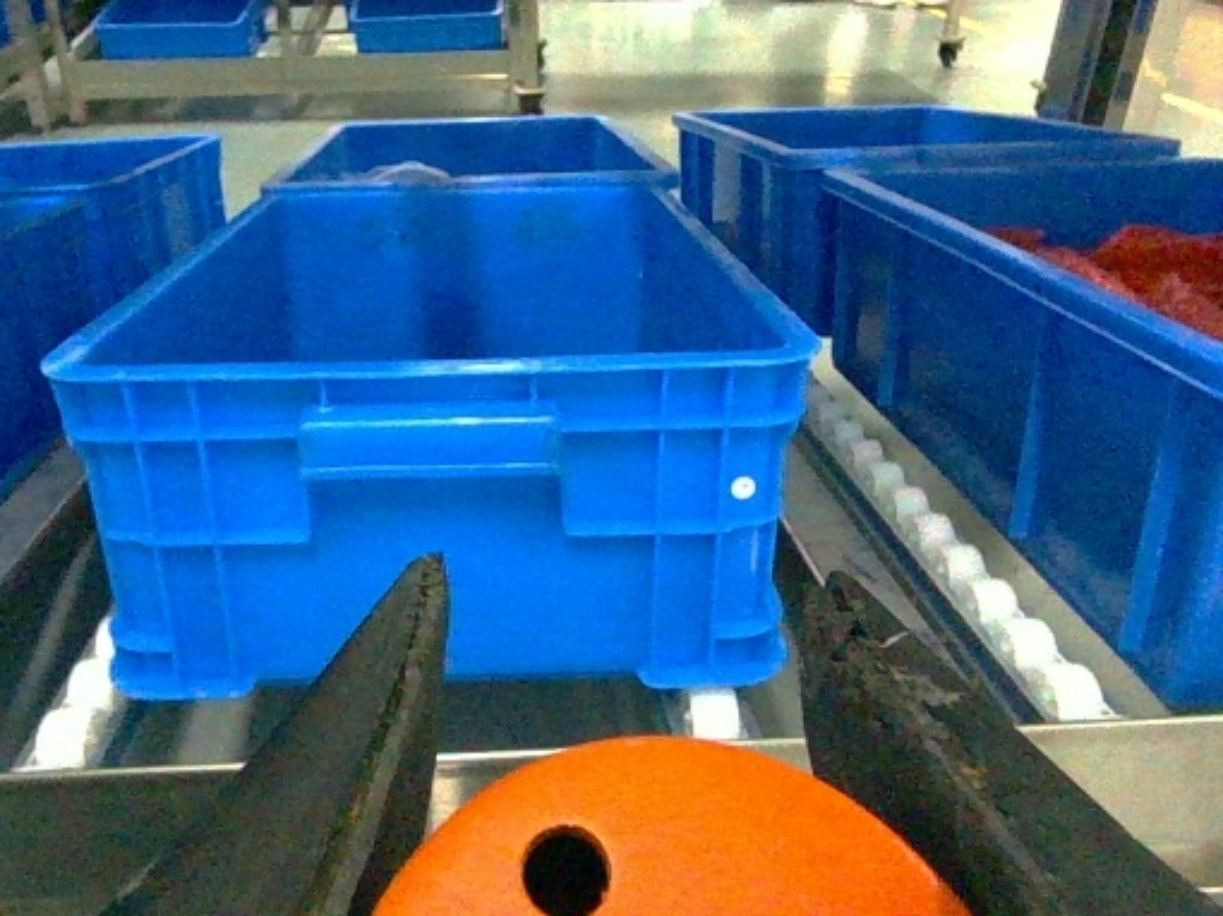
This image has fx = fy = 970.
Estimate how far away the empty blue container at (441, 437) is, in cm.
40.0
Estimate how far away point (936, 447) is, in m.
0.655
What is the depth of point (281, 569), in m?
0.417
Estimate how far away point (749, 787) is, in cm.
6.8
